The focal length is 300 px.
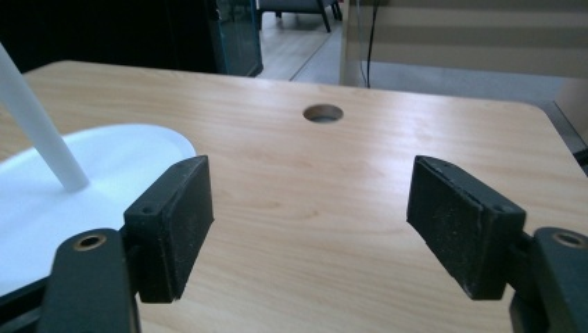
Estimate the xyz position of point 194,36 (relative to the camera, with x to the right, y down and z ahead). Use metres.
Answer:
(-0.456, -0.600, 1.390)

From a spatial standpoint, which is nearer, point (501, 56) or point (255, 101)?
point (255, 101)

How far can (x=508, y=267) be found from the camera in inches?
2.73

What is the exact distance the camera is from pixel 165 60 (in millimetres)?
1431

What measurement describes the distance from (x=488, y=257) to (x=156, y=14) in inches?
61.07

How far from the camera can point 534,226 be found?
0.222 metres

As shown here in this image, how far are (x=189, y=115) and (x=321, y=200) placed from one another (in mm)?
222

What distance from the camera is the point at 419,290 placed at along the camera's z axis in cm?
18.7

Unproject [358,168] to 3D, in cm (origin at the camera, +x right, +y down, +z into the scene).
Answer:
(6.1, 0.2, 28.4)

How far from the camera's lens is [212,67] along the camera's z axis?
1.523 metres

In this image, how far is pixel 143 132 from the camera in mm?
334

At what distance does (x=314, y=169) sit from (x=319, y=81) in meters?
1.905

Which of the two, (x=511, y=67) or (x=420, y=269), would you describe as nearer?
(x=420, y=269)

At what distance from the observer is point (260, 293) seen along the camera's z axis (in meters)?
0.191

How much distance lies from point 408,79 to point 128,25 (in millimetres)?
1691

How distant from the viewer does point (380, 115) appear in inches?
14.14

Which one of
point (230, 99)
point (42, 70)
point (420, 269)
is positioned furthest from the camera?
point (42, 70)

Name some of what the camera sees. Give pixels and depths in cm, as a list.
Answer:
- thin pole (35, 128): 22.3 cm
